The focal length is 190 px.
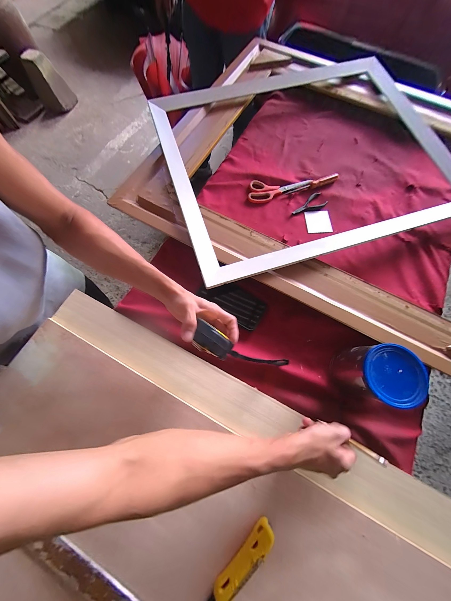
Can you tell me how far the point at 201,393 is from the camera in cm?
40.2

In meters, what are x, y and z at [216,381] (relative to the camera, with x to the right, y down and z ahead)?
(-0.019, 0.173, 0.410)

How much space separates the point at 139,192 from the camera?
50.6 centimetres

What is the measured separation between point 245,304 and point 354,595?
1.704 feet

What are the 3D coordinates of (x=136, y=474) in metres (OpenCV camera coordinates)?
(-0.098, 0.193, 0.212)

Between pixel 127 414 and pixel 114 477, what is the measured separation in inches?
7.76

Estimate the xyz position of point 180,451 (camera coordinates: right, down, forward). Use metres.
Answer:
(-0.058, 0.191, 0.243)

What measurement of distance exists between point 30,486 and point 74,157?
227.6cm

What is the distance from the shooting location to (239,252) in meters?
0.472

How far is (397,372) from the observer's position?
32.8 cm

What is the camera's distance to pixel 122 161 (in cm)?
159.7

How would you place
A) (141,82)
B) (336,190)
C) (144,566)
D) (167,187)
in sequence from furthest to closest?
(141,82) → (336,190) → (167,187) → (144,566)

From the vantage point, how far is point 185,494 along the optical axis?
220mm

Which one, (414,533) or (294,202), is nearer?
(414,533)

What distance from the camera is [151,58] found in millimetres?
1000

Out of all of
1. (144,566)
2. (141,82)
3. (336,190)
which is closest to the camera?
(144,566)

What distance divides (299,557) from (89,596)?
0.343 metres

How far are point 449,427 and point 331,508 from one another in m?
1.363

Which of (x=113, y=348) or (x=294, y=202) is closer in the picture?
(x=113, y=348)

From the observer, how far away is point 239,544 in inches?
12.72

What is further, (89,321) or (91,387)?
(89,321)

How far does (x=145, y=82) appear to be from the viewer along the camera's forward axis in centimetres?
100.4

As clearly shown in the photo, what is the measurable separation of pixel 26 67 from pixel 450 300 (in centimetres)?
359.5
